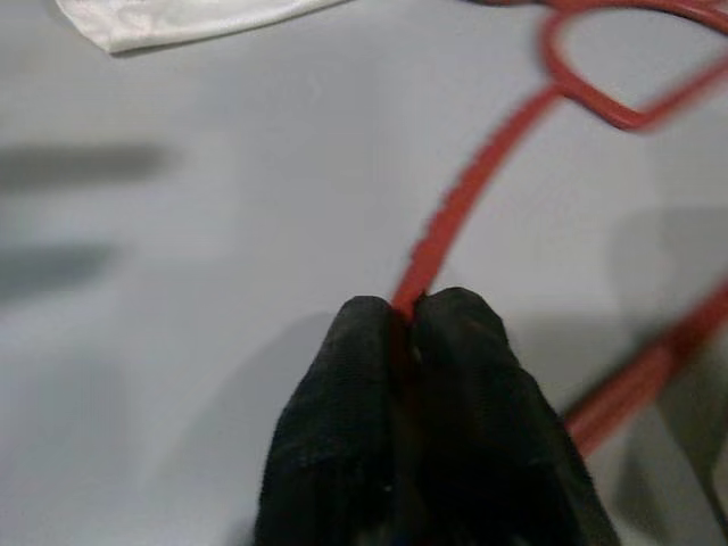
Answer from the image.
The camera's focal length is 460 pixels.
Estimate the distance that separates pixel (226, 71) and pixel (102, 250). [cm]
8.2 centimetres

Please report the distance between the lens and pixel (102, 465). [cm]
9.2 centimetres

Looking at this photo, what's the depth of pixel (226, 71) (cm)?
16.4 centimetres

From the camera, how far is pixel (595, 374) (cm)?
9.7 centimetres

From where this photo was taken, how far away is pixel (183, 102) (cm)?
15.5 centimetres

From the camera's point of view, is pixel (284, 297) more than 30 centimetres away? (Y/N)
N

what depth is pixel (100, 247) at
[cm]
12.1 centimetres

